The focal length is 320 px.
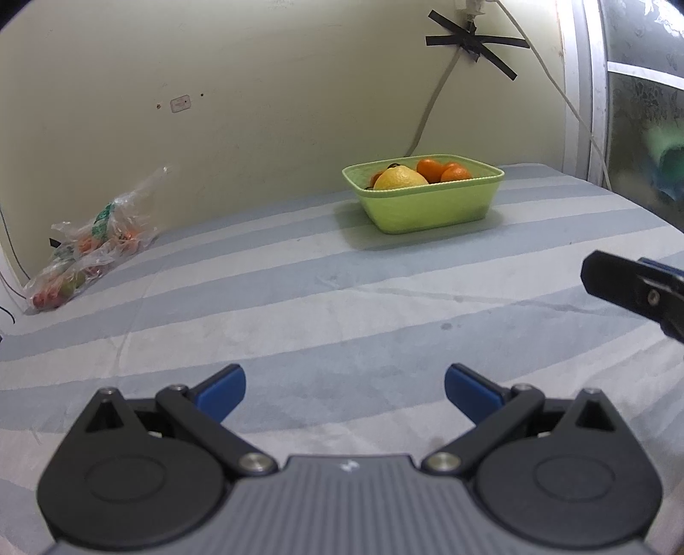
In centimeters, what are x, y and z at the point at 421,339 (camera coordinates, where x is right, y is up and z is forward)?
(5.0, -3.1, 21.4)

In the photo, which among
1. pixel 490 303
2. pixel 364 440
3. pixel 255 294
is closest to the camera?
pixel 364 440

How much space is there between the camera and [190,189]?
486 millimetres

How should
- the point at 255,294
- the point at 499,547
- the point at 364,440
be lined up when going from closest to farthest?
1. the point at 499,547
2. the point at 364,440
3. the point at 255,294

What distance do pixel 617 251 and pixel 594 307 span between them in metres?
0.121

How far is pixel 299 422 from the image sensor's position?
0.176 meters

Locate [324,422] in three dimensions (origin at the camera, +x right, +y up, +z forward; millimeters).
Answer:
(-15, -74, 174)

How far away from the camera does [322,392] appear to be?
19.1 cm

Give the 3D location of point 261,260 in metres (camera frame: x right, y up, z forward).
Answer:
(-0.099, 0.038, 0.346)

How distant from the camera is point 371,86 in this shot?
0.449 metres

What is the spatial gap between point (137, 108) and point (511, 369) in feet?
2.029

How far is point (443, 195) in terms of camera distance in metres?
0.311

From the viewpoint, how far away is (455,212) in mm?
334

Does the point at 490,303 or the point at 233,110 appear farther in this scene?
the point at 233,110

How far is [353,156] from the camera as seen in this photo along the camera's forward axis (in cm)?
51.7

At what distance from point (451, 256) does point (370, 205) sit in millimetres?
101

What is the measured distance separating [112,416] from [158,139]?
52.5 centimetres

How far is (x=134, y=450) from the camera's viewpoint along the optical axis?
54mm

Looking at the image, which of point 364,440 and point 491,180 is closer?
point 364,440

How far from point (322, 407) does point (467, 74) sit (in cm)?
58.9

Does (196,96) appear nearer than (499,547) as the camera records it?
No

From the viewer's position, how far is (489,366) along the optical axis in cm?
18.5

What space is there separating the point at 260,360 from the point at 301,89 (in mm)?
436
